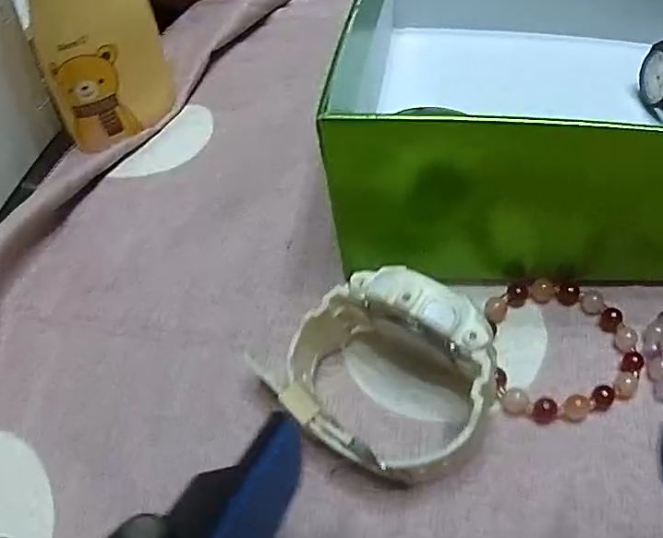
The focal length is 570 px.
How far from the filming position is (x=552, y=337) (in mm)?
188

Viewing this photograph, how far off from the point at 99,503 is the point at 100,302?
8.7cm

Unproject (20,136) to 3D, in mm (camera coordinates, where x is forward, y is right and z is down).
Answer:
(296, -190, -75)

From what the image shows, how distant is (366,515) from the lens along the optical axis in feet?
0.522

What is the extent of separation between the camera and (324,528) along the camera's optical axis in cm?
15.9

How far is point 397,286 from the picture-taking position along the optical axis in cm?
16.2

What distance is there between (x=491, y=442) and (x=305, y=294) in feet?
0.291

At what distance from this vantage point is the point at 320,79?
1.033 feet

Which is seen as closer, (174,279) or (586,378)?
(586,378)

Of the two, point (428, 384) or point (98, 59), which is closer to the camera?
point (428, 384)

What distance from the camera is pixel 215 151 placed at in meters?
0.282

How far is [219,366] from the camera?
7.92 inches

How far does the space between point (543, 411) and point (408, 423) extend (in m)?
0.043

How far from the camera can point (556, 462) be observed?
159mm

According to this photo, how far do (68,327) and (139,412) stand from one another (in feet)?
0.190

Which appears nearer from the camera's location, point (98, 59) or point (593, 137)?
point (593, 137)

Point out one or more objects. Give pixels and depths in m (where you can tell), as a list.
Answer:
- red-orange bead bracelet [565, 355]
- yellow bear bottle [97, 25]: 0.255 m
- cream watch [388, 385]: 0.187 m
- green box [628, 200]: 0.163 m

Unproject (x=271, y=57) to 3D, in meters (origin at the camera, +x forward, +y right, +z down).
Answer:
(0.340, -0.043, -0.131)
